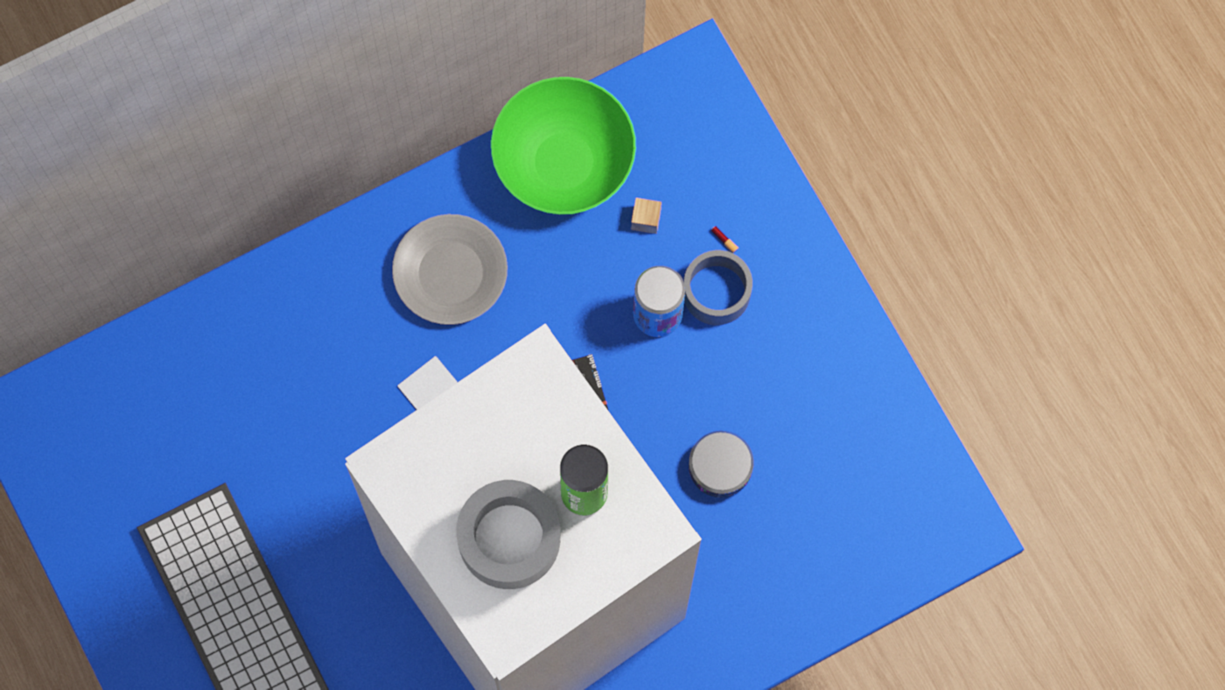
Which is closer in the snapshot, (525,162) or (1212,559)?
(525,162)

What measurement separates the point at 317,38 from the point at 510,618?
3.337ft

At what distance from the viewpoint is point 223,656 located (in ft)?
11.48

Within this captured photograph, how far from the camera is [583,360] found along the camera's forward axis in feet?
11.78

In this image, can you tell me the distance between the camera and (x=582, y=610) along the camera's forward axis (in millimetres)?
2991

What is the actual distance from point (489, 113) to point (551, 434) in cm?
131.2

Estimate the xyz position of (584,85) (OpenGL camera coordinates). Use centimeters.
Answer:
(-3.9, 35.2, -365.9)

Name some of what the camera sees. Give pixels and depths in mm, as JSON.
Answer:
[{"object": "block", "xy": [646, 215], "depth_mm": 3639}]

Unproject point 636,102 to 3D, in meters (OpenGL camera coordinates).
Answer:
(0.033, 0.335, -3.719)

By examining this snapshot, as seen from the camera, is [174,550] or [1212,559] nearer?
[174,550]

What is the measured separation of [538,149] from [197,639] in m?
0.81

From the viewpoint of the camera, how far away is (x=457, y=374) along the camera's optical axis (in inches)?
142.36

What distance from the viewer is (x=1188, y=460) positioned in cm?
433.7

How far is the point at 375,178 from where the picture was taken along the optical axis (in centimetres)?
426.7

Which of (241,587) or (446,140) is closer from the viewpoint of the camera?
(241,587)

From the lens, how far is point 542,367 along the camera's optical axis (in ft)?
10.05

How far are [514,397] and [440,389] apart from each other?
56.5 cm

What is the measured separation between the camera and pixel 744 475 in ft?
11.64
